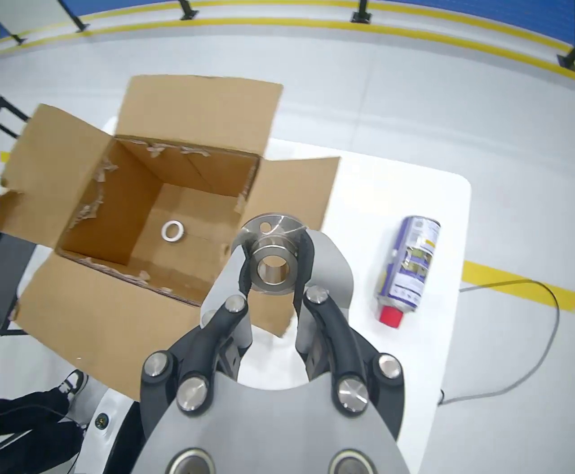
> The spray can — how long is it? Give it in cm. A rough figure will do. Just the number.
20
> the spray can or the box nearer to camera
box
